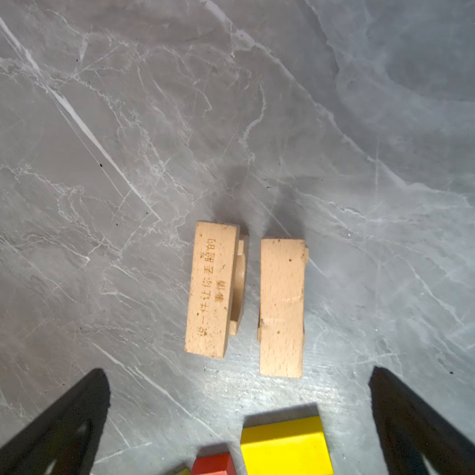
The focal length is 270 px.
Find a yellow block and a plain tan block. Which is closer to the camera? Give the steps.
Yellow block: pixel (285, 447), depth ≈ 18.6 cm
Plain tan block: pixel (283, 253), depth ≈ 15.0 cm
Comparison: 15.0 < 18.6
Answer: plain tan block
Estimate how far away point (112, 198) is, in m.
0.211
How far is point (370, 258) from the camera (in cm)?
18.4
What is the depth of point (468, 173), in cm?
17.2
